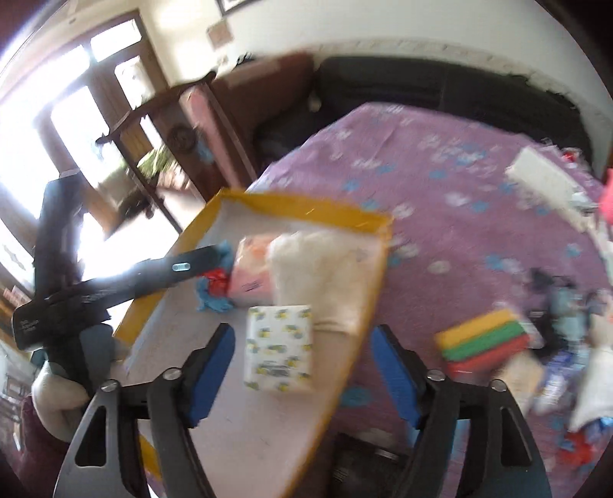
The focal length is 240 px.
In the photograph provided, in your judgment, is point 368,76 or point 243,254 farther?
point 368,76

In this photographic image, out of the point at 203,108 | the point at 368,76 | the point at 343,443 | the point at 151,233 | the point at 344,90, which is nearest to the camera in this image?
the point at 343,443

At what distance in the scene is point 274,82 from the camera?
111.7 centimetres

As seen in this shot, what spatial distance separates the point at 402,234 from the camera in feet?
0.830

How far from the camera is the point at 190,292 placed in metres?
0.253

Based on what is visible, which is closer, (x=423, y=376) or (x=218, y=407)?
(x=423, y=376)

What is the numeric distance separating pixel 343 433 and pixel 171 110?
0.854 metres

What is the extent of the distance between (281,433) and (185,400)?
13.2 centimetres

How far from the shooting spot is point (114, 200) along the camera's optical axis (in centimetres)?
206.7

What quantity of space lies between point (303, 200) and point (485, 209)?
24.7 centimetres

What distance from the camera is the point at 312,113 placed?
1234mm

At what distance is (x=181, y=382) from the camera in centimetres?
6.8

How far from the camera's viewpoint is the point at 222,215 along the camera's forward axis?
12.07 inches

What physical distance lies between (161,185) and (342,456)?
2.488m

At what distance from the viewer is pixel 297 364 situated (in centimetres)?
16.8

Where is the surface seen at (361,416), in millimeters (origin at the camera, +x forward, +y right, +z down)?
(157, 47, 123)

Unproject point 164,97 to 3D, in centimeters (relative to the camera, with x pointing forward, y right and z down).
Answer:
(49.1, -42.5, -51.5)
